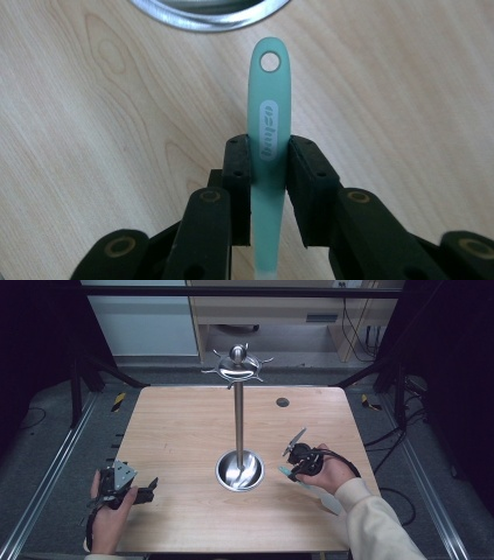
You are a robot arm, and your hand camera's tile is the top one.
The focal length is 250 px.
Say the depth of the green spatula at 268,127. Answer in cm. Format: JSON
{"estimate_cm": 9.5}
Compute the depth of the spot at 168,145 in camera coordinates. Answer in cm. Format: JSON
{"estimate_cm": 16.2}
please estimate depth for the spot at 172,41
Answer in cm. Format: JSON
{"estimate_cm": 16.2}
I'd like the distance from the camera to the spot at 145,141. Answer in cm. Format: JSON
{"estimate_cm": 16.1}
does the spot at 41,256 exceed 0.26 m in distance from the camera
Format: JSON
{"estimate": false}
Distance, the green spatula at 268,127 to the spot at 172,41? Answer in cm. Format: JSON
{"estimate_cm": 10.5}
